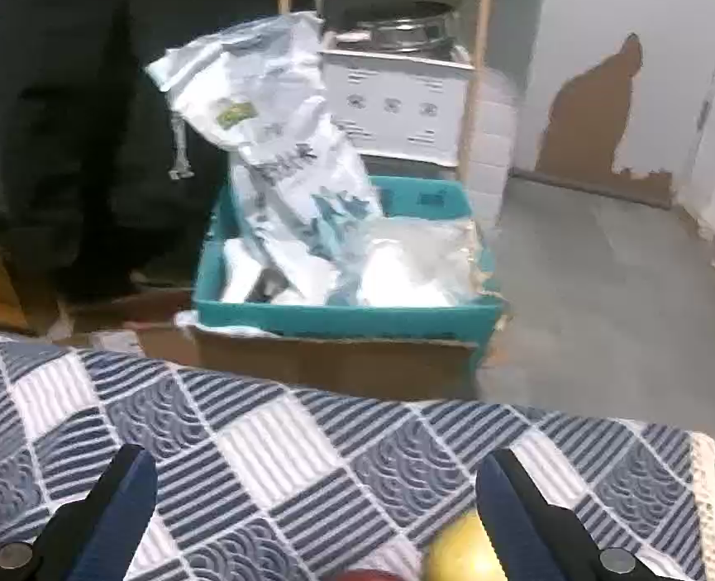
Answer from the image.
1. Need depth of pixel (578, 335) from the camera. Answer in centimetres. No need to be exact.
Around 107 centimetres.
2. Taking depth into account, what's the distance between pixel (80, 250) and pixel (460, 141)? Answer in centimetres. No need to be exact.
Around 58 centimetres.
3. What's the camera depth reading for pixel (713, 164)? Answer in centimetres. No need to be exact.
Around 140 centimetres.
